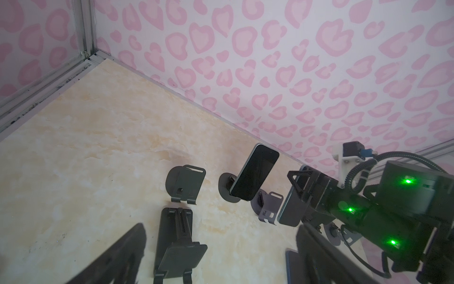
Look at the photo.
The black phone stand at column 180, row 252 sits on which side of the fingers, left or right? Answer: left
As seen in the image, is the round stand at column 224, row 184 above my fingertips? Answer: yes
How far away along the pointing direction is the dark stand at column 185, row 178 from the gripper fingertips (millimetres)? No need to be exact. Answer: 219 mm
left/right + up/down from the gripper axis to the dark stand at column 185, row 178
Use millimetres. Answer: left by 75 mm, down by 135 mm
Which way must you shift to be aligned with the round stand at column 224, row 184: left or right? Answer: right
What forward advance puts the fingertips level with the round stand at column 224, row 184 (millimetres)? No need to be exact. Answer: 301 mm
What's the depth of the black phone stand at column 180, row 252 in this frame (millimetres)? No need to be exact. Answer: 261 mm
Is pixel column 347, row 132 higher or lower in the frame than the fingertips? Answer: higher
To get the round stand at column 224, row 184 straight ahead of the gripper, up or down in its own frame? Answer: down
